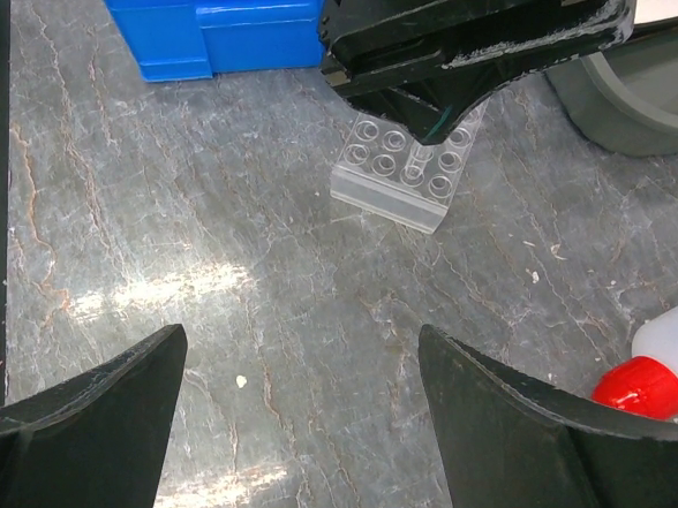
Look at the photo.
If the blue bin at column 179, row 39 were pushed directly away from the centre of the photo, which way would it move in the image, right or left? Left
To nudge the white squeeze bottle at column 640, row 386 with the gripper, which way should the gripper head, right or left, from the camera's view? Right
Would cropping away the left half of this picture keep the white squeeze bottle at column 640, row 386 in view? Yes
